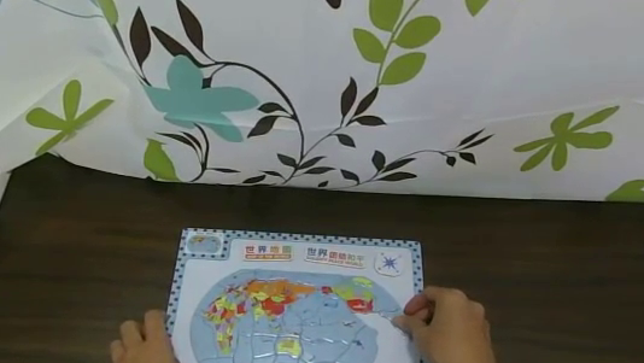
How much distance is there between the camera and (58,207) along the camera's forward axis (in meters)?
0.709

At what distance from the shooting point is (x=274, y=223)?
0.710 metres

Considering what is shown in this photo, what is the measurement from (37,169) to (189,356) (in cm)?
36.7

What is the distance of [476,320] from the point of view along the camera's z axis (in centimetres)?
55.4

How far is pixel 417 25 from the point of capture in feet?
1.307

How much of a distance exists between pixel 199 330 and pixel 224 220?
16.4 centimetres

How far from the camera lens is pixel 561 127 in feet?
1.897

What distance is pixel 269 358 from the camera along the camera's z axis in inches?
23.93

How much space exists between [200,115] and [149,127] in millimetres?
157

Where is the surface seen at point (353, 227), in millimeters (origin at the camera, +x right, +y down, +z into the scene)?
(41, 66, 721)

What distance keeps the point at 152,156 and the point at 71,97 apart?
0.477 feet

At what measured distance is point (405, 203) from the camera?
2.482 feet

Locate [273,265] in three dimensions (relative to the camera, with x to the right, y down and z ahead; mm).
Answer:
(-60, 115, 669)

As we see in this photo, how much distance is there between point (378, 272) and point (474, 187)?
0.167 metres

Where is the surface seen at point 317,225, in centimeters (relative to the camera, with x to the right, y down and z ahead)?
(-0.6, 6.3, 71.6)

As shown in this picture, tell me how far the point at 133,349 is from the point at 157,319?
45 millimetres

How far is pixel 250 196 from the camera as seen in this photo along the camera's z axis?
2.448ft

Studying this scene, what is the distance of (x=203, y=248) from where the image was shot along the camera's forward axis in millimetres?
674
